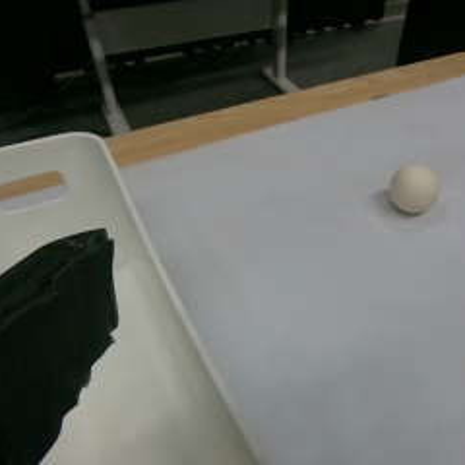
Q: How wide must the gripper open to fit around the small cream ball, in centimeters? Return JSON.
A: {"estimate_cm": 3.9}
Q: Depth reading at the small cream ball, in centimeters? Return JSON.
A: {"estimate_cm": 32.9}
